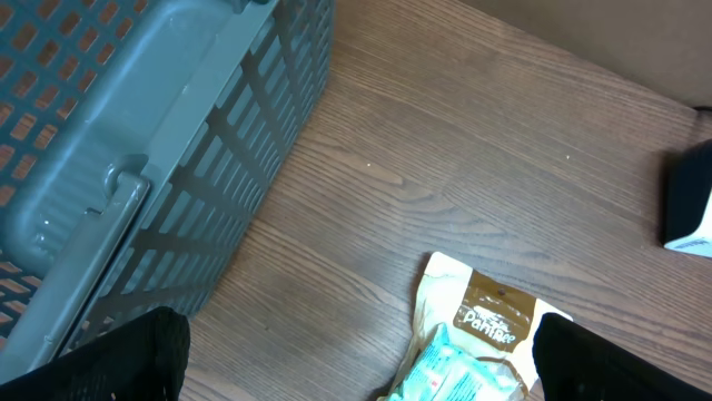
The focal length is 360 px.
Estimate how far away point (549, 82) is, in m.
0.45
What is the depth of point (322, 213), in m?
0.41
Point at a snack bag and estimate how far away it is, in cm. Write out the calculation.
Position in the image: (478, 316)
Opposite edges: (413, 326), (534, 383)
Size in pixels = sqrt((534 - 413)**2 + (383 - 326)**2) = 134 px
True size ~ 12.7 cm
Depth = focal length * true size / size in pixels = 360 * 12.7 / 134 = 34.1 cm
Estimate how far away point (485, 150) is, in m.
0.43
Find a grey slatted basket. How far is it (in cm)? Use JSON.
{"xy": [161, 90], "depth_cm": 42.0}
